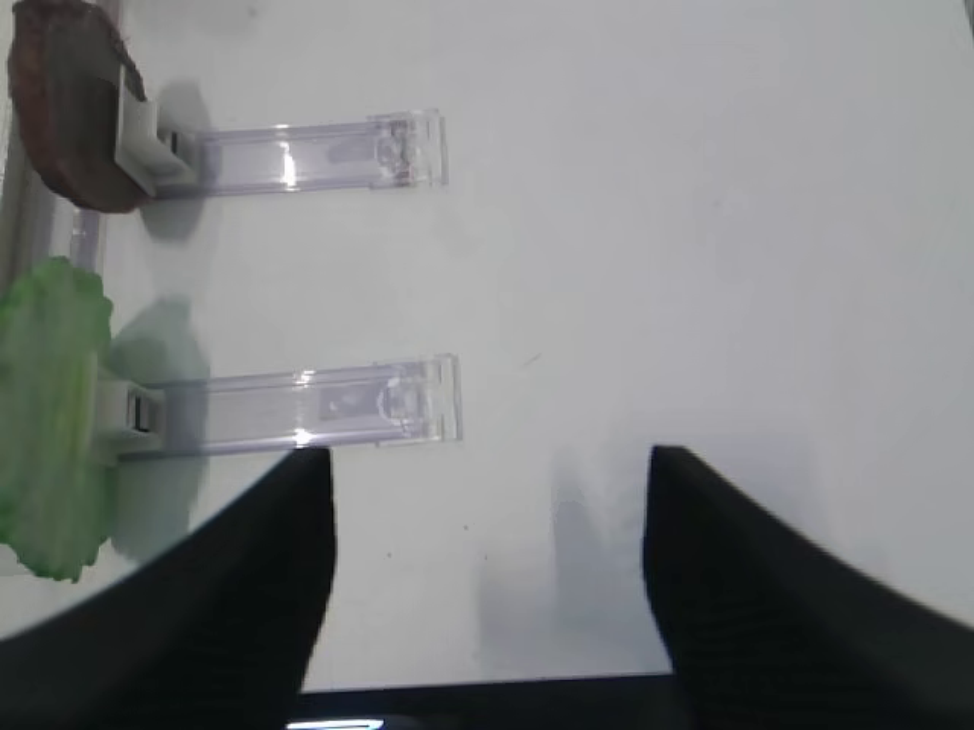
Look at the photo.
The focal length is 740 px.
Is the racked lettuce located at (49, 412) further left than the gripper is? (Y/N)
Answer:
Y
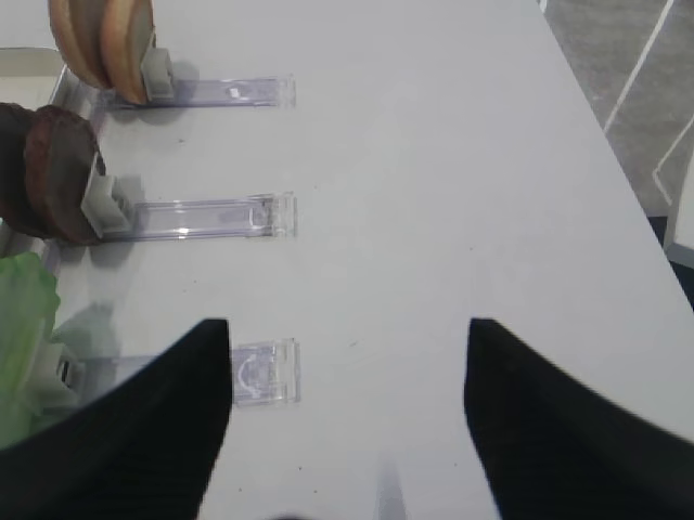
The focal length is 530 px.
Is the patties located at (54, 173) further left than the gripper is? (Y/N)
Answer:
Y
